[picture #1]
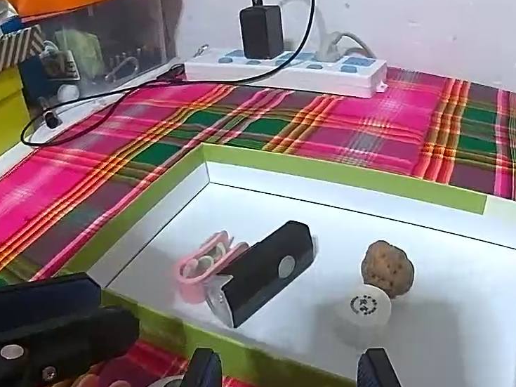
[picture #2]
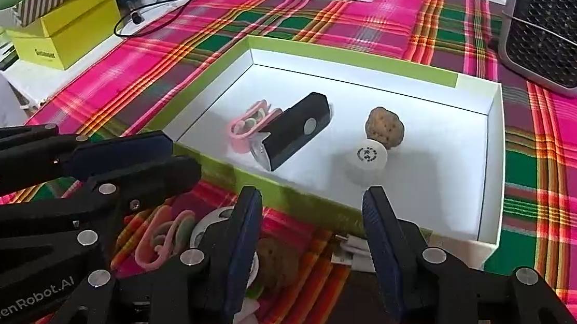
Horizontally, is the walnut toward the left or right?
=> Right.
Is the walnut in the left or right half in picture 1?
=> Right.
